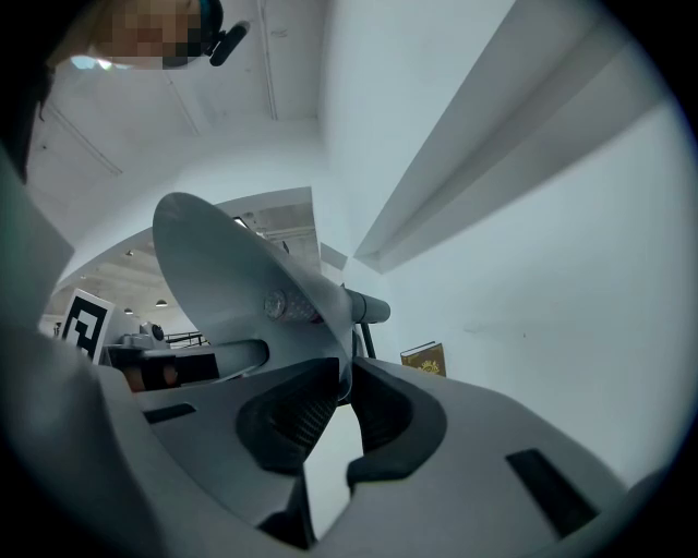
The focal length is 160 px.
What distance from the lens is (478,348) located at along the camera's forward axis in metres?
0.389

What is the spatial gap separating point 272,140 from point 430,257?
1.685 meters

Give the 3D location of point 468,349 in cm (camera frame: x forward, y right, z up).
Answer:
(42.6, 37.8, -22.8)

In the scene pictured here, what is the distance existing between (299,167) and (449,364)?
5.269ft

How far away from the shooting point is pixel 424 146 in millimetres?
271

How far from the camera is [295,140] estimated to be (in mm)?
1223

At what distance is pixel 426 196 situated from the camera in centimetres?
48.4

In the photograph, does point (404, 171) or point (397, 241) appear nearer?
point (404, 171)

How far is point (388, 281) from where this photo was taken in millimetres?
942

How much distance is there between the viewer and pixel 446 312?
517 millimetres

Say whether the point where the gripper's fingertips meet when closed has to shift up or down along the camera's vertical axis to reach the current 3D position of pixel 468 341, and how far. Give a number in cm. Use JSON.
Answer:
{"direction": "down", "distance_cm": 14.9}

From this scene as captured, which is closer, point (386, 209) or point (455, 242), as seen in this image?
point (455, 242)

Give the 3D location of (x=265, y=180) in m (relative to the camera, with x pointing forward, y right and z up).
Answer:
(1.127, -0.659, 0.774)

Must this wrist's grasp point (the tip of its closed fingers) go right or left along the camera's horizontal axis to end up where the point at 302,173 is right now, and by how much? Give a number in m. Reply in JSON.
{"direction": "left", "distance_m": 0.360}

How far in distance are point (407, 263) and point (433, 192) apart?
0.337 m

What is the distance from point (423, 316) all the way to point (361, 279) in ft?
1.486

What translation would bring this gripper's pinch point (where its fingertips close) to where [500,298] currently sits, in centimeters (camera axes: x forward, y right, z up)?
(21.1, 37.9, 0.1)

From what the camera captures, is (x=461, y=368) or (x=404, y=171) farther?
(x=461, y=368)

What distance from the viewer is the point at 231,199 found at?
1067 mm

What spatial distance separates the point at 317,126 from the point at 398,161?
1567mm

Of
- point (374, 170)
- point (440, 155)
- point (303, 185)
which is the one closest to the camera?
point (440, 155)

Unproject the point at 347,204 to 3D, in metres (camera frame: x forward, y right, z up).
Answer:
(0.924, -0.004, 0.429)

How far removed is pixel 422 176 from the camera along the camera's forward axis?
1.225 ft

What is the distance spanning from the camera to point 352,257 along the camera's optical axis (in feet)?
3.350

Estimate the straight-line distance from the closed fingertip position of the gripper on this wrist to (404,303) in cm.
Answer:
76.5

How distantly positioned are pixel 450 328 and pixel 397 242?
1.508 ft

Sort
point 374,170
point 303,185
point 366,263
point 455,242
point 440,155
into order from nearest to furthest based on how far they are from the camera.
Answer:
point 440,155, point 455,242, point 374,170, point 366,263, point 303,185
